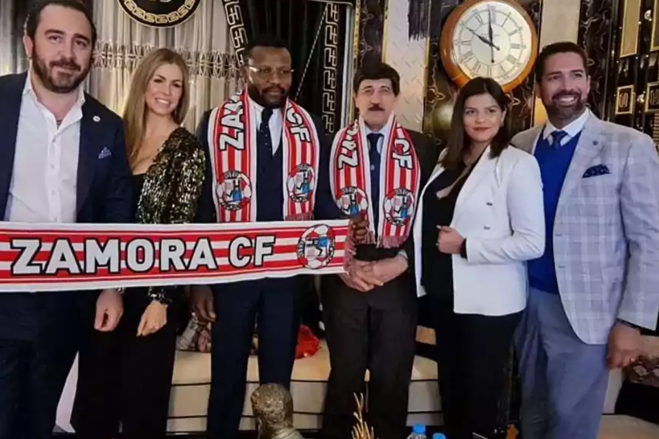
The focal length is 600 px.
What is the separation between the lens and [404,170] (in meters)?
2.35

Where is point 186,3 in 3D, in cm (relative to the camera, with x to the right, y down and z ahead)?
(-87, -131, 354)

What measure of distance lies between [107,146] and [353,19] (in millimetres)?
2332

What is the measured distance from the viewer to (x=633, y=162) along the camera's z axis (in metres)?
2.10

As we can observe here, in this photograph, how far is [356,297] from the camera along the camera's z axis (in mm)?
2370

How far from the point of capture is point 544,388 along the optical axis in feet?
7.68

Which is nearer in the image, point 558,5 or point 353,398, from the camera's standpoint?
point 353,398

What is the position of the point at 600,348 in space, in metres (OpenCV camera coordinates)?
(0.95, 0.45, 2.20)

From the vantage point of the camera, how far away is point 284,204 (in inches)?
89.0

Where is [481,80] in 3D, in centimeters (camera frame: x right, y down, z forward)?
(56, -52, 224)

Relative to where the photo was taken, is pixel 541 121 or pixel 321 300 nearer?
pixel 321 300

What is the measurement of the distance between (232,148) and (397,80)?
698mm

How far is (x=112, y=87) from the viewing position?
11.8ft

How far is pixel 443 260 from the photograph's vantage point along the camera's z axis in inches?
91.9

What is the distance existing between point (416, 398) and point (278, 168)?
1.28 meters

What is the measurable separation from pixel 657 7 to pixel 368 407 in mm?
3077

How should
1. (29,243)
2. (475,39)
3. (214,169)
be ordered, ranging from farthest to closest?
(475,39), (214,169), (29,243)

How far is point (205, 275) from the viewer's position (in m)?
2.13

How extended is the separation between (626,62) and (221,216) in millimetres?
3173

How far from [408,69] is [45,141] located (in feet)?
8.53

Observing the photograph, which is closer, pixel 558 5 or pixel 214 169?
pixel 214 169

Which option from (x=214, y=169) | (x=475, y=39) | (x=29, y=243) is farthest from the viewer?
(x=475, y=39)

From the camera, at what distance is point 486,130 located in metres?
2.25
